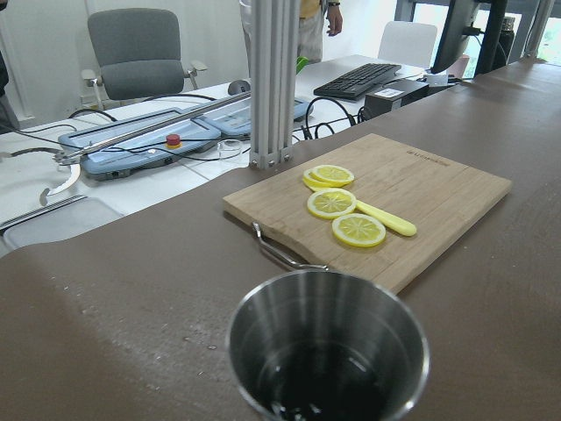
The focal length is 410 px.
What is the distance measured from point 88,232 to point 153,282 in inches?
4.96

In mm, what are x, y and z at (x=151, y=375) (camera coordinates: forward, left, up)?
(322, 102, -129)

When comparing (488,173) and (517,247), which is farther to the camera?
(488,173)

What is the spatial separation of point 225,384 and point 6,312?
220 mm

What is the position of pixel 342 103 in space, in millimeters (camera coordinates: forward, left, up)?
(1081, -163, 291)

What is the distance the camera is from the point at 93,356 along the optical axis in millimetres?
336

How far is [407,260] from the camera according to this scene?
0.417m

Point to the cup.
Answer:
(330, 351)

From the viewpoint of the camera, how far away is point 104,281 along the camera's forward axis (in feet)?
1.340

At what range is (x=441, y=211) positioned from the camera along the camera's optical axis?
1.613ft

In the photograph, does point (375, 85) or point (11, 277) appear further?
point (375, 85)

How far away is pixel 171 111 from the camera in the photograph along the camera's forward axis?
3.216 ft

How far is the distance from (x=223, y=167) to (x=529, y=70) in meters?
0.866

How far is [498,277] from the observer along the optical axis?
420 millimetres

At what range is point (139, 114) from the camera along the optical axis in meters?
0.982

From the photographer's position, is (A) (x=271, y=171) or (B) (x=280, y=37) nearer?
(B) (x=280, y=37)

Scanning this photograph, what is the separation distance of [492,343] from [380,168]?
28.7 cm

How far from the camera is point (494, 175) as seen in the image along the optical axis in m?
0.564
